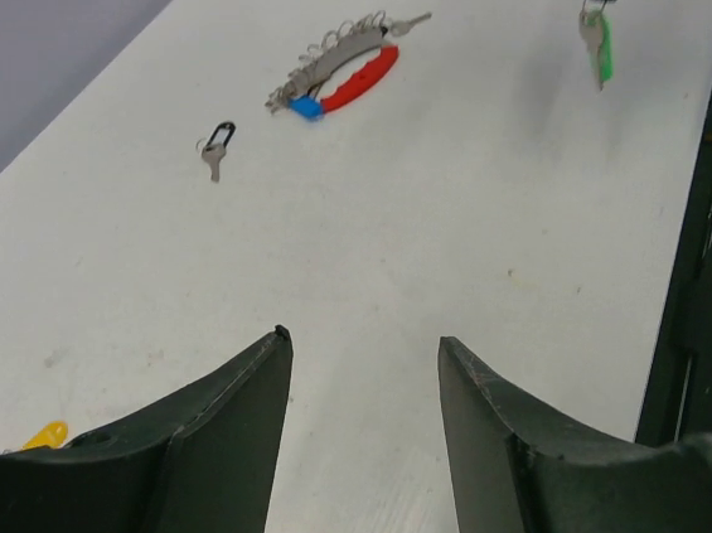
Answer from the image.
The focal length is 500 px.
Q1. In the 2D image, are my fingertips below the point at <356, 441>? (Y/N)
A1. N.

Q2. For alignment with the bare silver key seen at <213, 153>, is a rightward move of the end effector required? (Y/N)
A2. N.

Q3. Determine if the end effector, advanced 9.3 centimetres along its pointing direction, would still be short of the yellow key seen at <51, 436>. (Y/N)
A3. N.

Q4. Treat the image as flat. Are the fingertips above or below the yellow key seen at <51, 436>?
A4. Above.

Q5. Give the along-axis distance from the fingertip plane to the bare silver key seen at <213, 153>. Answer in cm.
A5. 35 centimetres.

